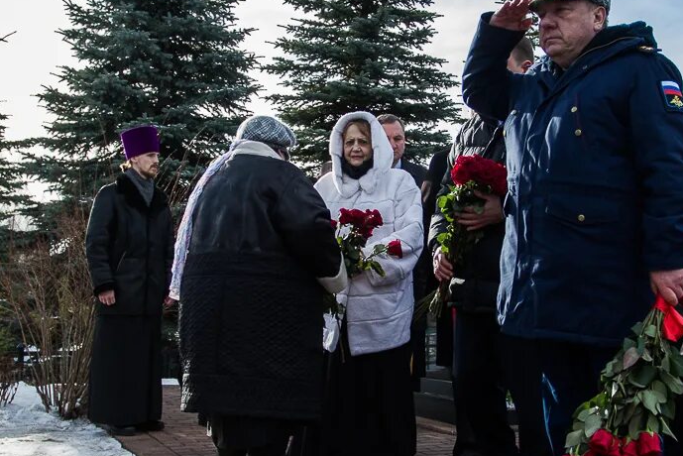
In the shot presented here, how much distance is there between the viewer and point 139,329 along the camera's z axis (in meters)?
8.07

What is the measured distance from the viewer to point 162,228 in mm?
8280

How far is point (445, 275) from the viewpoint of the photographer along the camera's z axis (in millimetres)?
5309

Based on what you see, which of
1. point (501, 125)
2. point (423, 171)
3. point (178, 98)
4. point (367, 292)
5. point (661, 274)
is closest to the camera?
point (661, 274)

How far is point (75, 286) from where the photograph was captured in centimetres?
885

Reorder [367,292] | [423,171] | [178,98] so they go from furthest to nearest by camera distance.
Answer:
[178,98]
[423,171]
[367,292]

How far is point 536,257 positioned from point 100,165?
14.4 meters

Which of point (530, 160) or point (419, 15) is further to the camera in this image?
point (419, 15)

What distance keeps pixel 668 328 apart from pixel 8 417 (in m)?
6.47

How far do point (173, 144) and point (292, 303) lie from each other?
12367mm

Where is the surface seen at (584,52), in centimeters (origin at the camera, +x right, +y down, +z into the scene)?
(99, -72, 394)

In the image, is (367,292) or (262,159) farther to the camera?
(367,292)

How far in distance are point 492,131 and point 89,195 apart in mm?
12215

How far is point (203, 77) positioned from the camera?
57.9ft

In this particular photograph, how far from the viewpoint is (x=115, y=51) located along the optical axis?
55.2ft

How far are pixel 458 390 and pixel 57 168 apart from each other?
13.4 m

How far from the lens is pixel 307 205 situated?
5.07 m

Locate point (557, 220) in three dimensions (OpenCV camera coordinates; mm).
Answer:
(842, -29, 3789)

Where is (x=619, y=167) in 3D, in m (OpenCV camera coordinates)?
(1.07, -0.24, 3.75)

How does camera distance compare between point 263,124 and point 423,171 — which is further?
point 423,171

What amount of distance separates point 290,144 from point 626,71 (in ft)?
7.48

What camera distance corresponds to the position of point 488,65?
14.1 ft

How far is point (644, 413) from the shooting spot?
3.49 meters
